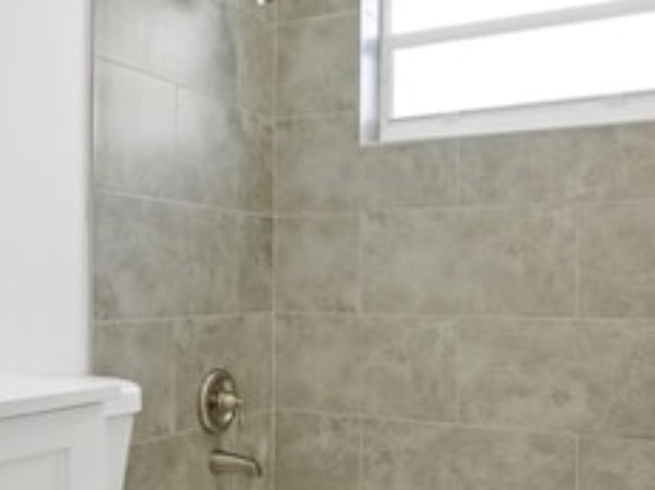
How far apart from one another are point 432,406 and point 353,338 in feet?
1.03

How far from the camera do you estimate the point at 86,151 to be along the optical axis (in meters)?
1.95

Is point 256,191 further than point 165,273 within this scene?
Yes

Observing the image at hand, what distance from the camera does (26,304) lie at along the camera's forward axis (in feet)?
5.74

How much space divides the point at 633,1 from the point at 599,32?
11 centimetres

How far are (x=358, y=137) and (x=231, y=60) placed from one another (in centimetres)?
44

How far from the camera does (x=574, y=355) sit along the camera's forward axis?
2217 mm

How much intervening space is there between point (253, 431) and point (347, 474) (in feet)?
1.03

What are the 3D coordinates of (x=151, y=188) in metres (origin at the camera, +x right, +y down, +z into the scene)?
(-0.46, -0.15, 2.11)

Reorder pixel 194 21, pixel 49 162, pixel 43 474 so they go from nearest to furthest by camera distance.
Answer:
pixel 43 474 → pixel 49 162 → pixel 194 21

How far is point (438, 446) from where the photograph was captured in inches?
92.6

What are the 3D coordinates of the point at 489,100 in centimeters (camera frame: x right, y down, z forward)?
(48, -43, 250)

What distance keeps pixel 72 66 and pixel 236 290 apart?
2.71 ft

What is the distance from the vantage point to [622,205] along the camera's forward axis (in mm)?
2190

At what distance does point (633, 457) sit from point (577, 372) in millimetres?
254

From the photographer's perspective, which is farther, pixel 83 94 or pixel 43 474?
pixel 83 94

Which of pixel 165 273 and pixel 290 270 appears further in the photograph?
pixel 290 270

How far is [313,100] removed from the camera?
257cm

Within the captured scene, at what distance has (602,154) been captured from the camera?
7.27ft

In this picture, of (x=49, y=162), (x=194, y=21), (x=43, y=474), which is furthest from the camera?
(x=194, y=21)

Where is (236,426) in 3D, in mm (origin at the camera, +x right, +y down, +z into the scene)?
(-275, 541, 2387)

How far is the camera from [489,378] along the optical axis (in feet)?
7.57

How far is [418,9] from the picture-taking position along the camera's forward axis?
103 inches
